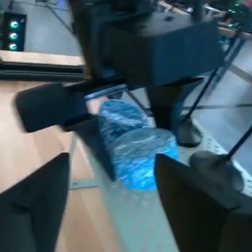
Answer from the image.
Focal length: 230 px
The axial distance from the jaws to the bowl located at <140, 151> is 3.5 inches.
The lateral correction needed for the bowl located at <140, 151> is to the right.
